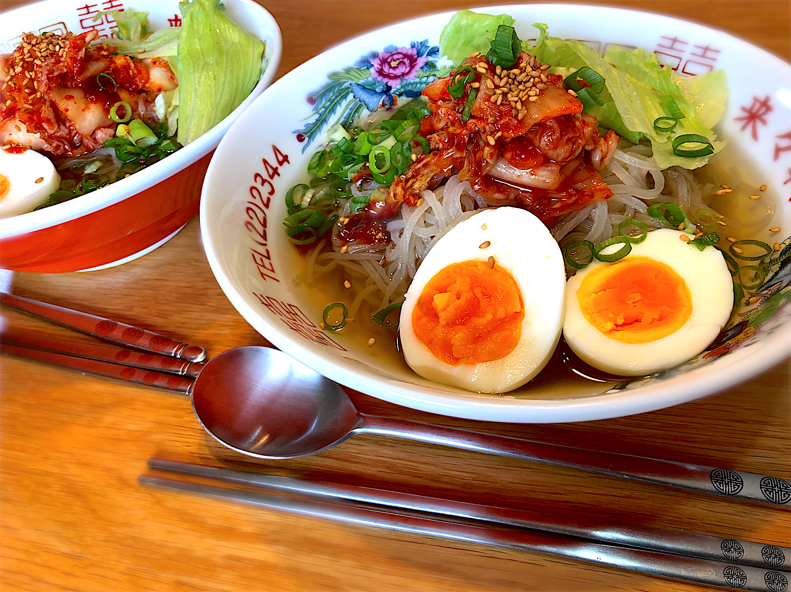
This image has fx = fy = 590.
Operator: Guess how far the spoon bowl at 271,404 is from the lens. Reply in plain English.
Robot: From the lens, the spoon bowl at 271,404 is about 18.9cm away.
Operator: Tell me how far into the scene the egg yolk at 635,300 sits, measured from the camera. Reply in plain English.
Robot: The photo places the egg yolk at 635,300 at a depth of 17.6cm.
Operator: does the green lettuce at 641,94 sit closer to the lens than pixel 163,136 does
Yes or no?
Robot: yes
